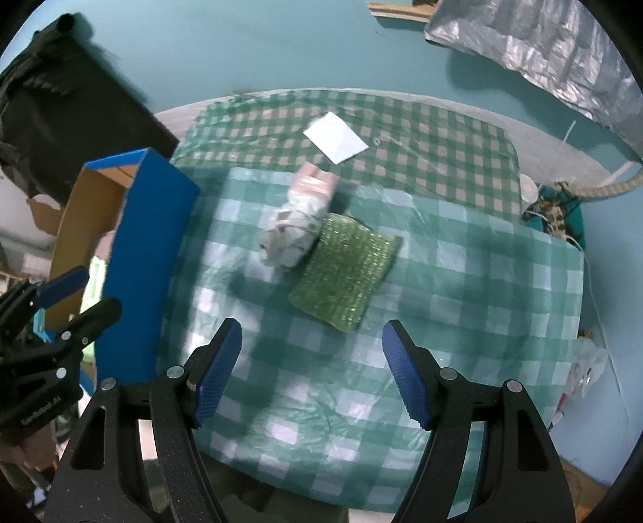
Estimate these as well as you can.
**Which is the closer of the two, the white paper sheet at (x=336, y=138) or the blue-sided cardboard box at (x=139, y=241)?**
The blue-sided cardboard box

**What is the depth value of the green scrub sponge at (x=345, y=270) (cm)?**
Roughly 24.7 centimetres

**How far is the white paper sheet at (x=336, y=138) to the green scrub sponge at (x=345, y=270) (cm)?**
Roughly 56.6 centimetres

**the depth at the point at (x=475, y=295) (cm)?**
Roughly 22.5 centimetres

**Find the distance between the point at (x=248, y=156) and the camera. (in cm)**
Roughly 74.5 centimetres

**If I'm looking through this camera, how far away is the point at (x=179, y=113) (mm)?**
Roughly 879 millimetres

